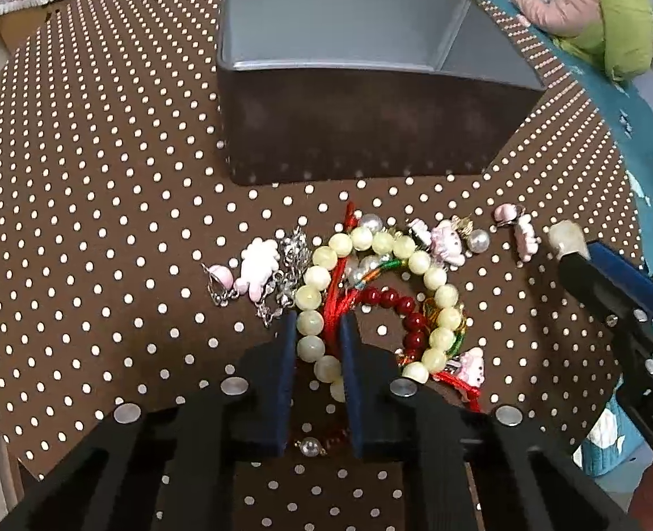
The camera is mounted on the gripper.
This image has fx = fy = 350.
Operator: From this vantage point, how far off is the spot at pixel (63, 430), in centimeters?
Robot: 10.3 cm
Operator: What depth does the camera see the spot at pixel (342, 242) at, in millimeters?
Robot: 138 mm
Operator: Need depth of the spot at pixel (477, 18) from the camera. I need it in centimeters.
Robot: 14.8 cm
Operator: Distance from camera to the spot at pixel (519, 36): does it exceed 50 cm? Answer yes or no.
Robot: No
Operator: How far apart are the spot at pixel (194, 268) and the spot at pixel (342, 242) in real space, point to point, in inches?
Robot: 2.5 in
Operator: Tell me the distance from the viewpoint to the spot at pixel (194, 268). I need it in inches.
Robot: 5.5 in
